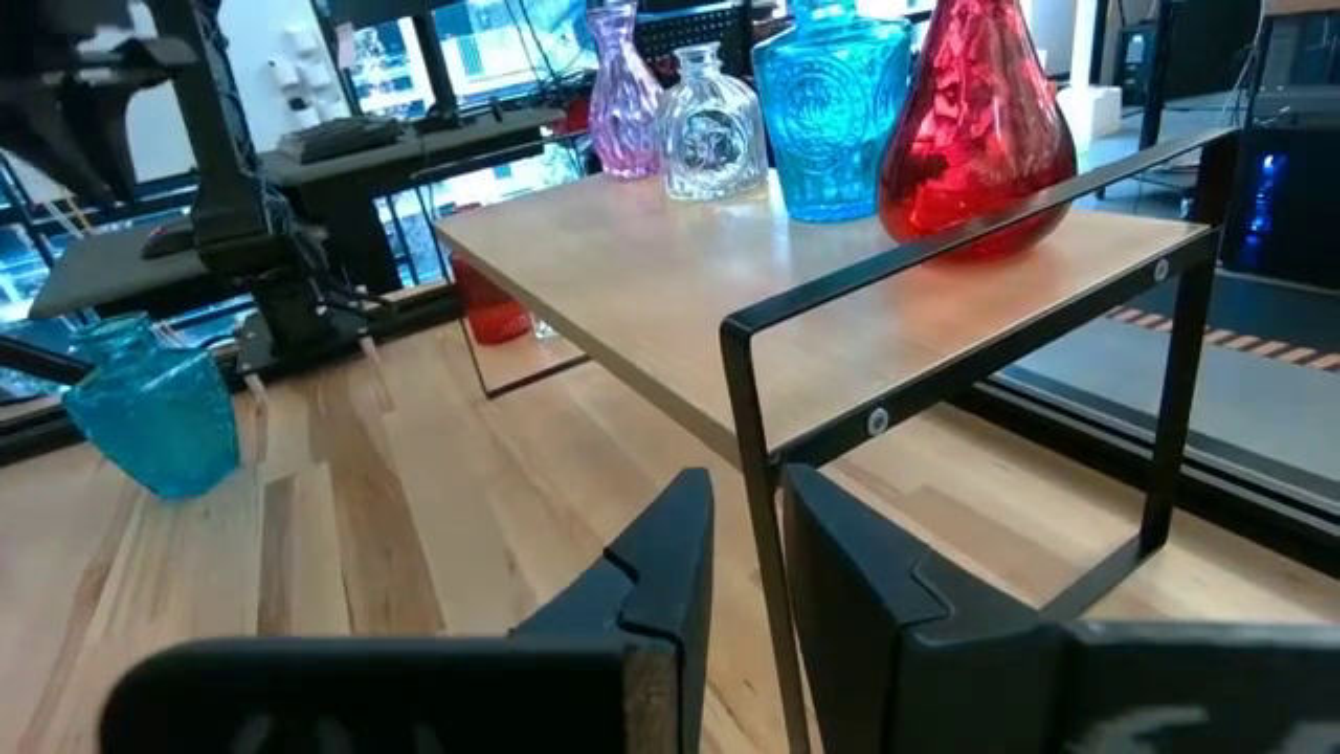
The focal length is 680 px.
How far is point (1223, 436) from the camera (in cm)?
158.5
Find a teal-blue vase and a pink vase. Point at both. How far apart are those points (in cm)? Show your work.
Teal-blue vase: at (151, 405), depth ≈ 45.2 cm
Pink vase: at (624, 95), depth ≈ 46.6 cm
Difference across the image ≈ 38.2 cm
Depth difference = 46.6 - 45.2 = 1.4 cm
Total distance = √(difference across the image² + depth difference²) = √(38.2² + 1.4²) = 38.2 cm
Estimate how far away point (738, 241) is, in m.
0.32
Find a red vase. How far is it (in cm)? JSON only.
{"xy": [985, 145], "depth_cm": 22.6}
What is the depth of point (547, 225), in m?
0.42
